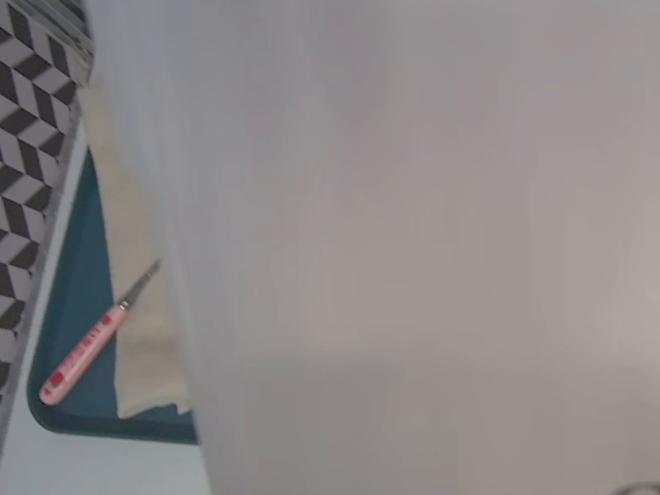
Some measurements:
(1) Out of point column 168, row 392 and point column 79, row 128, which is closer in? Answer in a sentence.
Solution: It looks like point column 168, row 392 is nearer.
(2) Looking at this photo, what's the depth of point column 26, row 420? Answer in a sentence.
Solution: It's about 0.531 m away.
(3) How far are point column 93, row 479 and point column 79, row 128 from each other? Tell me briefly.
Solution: roughly 0.301 m
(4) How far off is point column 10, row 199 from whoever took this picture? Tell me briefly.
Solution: 0.579 m.
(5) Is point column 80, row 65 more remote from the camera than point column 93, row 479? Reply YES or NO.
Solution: YES
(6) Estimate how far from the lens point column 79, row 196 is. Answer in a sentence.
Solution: The camera is 0.569 m from point column 79, row 196.
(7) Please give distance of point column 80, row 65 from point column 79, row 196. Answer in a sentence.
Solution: It's about 0.137 m.
